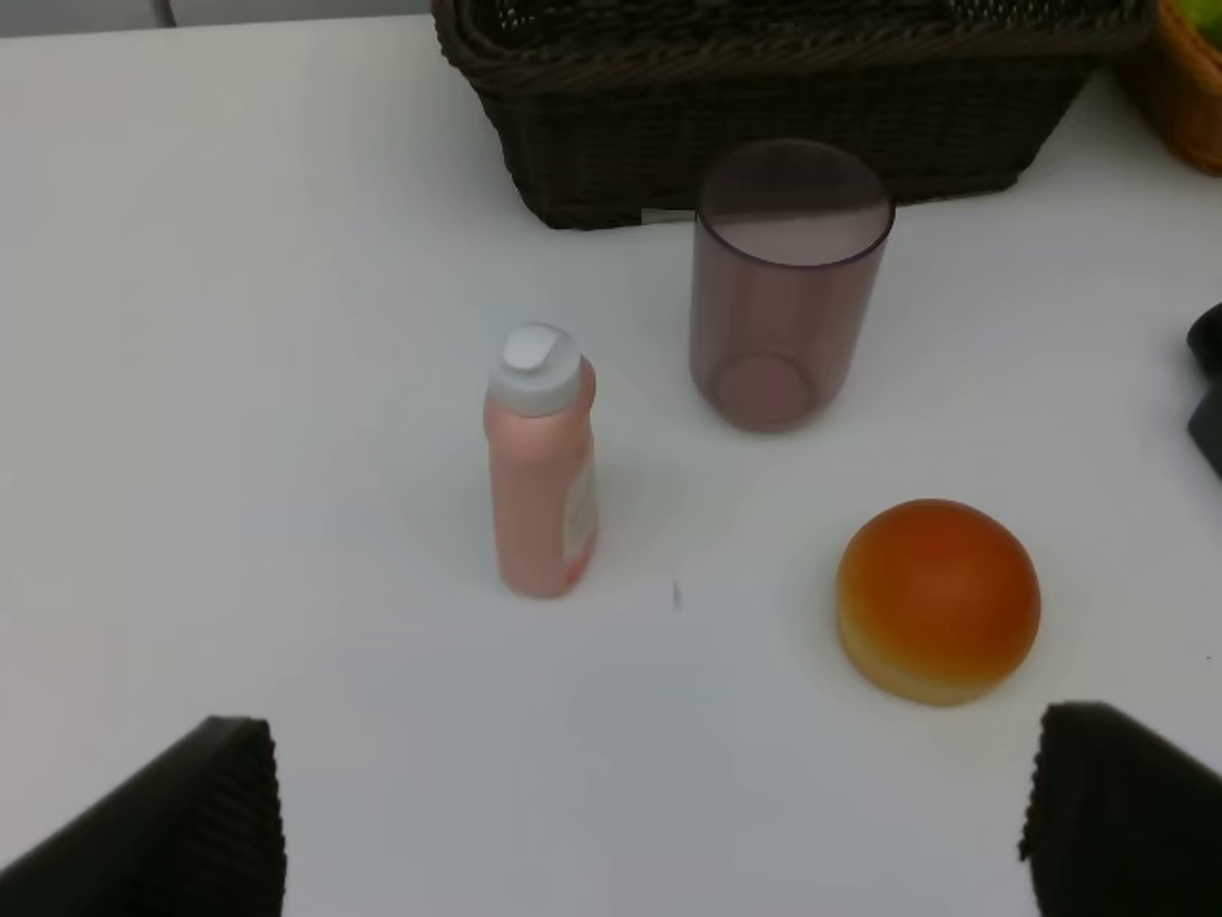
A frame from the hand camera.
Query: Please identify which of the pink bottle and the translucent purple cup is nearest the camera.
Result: the pink bottle
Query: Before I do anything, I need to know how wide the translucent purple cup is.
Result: 6.2 cm
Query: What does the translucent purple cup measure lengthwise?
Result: 11.1 cm
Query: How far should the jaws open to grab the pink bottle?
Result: 3.3 cm
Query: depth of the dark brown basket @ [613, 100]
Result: 46.3 cm
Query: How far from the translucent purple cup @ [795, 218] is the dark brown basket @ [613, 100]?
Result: 9.9 cm
